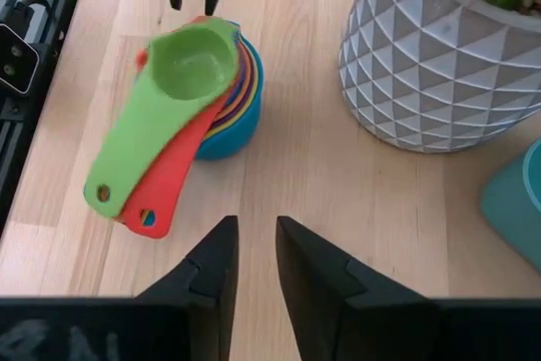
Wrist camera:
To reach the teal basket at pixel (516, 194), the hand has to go right.
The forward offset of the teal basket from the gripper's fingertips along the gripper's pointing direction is 65 mm.
